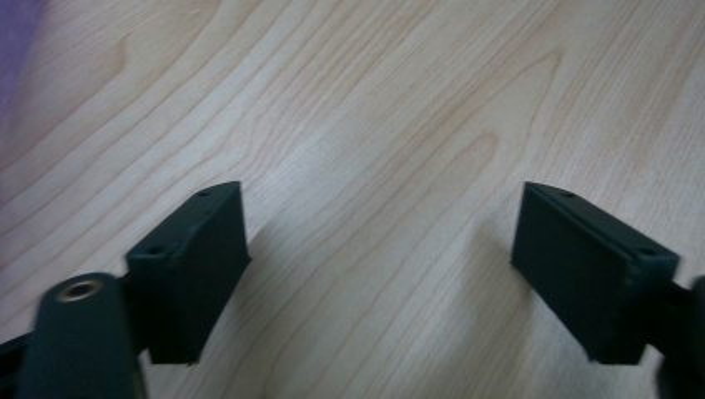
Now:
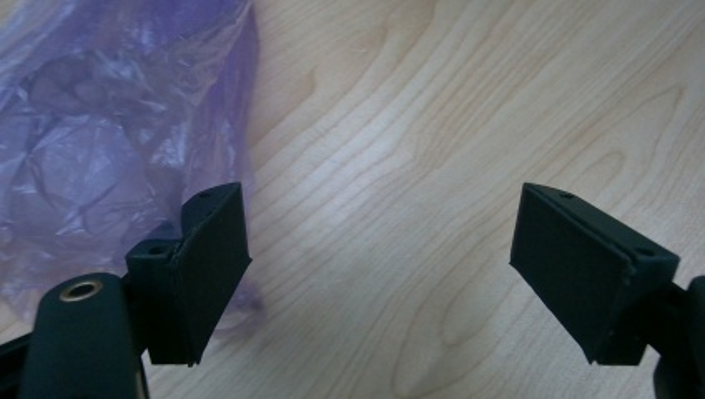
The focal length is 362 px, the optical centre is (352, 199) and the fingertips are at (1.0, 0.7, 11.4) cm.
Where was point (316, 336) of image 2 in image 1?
out of view
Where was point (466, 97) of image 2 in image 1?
[319, 69]
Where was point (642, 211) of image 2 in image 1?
[513, 207]
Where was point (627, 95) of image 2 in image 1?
[504, 63]
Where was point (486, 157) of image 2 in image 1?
[338, 148]
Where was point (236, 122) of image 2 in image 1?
[6, 116]
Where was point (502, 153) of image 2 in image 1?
[358, 143]
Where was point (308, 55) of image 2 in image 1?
[119, 18]
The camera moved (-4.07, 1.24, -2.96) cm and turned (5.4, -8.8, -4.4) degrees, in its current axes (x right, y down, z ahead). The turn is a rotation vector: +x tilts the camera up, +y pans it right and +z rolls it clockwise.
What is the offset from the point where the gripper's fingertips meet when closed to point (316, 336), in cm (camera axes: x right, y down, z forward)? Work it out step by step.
In image 1: out of view, so can't triangulate
Depth by eye ≈ 12.0 cm
Right of the camera = (x - centre x) · depth / focal length = (316 - 352) · 12.0 / 362 = -1.2 cm
Down from the camera = (y - centre y) · depth / focal length = (336 - 199) · 12.0 / 362 = 4.5 cm
From the fingertips = (right, down, depth) - fingertips = (-1.2, 4.5, 12.0) - (1.0, 0.7, 11.4) = (-2.2, 3.8, 0.6) cm
Is that point where the fingertips would close? no
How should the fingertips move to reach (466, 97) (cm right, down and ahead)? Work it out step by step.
In image 1: (319, 69)
Lens distortion: small
Corrected for the turn = (319, 69) rotated by (-5.4, 8.8, 4.4) degrees = (383, 106)
Disparity in x = 383 - 466 = -83 px
Pixels from centre = 383 - 352 = 31 px
Depth = (focal length · move right - pixels from centre · move ahead) / disparity = (362 · (-4.07) - 31 · (-2.96)) / (-83) = (-1473.34 - (-91.76)) / (-83) = -1381.58 / (-83) = 16.6 cm
Right of the camera = (x - centre x) · depth / focal length = (466 - 352) · 16.6 / 362 = 5.2 cm
Down from the camera = (y - centre y) · depth / focal length = (97 - 199) · 16.6 / 362 = -4.7 cm
From the fingertips = (right, down, depth) - fingertips = (5.2, -4.7, 16.6) - (1.0, 0.7, 11.4) = (4.2, -5.4, 5.2) cm
Is that point where the fingertips would close? no
